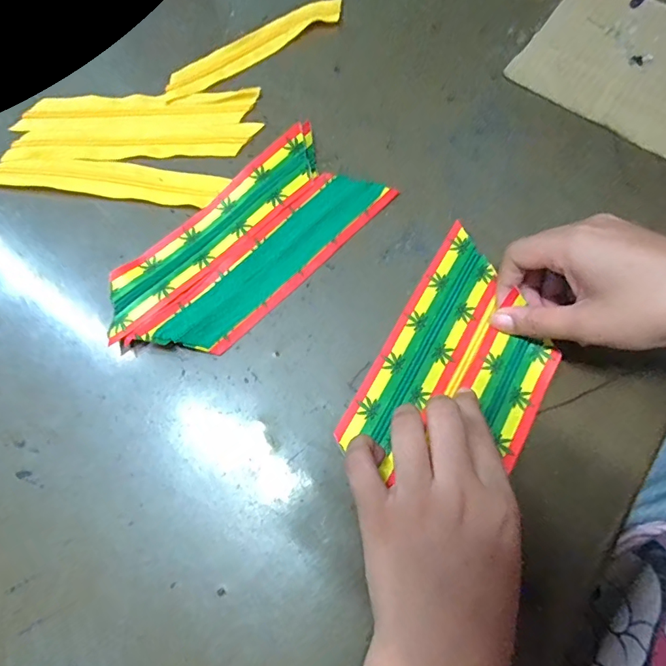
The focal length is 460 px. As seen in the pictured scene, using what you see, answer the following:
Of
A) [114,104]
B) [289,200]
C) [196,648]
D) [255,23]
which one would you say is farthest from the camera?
[255,23]

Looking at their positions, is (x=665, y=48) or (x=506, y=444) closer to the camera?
(x=506, y=444)

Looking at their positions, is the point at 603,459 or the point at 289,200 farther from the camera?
the point at 289,200

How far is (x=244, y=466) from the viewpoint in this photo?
0.878 feet

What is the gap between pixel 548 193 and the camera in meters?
0.346

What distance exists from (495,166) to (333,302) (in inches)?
6.61

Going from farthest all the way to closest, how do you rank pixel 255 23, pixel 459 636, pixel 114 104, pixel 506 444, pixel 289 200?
pixel 255 23 > pixel 114 104 > pixel 289 200 > pixel 506 444 > pixel 459 636

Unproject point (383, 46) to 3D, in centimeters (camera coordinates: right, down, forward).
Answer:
(4.3, -24.4, 39.3)

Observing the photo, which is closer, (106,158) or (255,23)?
(106,158)

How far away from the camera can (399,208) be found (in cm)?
33.4

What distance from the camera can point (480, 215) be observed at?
1.100 feet

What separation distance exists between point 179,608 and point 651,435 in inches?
11.24

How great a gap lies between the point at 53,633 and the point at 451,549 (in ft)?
0.685

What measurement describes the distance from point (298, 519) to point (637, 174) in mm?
342

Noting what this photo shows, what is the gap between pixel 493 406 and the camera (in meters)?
0.284

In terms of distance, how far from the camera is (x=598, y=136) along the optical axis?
0.360 meters

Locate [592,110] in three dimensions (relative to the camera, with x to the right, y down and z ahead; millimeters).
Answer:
(208, -178, 374)

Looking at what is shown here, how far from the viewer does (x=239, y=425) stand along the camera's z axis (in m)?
0.275

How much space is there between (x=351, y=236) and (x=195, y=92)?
17.5 centimetres

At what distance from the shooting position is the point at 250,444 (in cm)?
27.2

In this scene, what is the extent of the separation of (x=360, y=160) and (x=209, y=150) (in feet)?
0.373

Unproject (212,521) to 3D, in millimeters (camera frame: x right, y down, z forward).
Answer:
(-68, 105, 258)

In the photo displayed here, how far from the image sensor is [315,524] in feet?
0.853
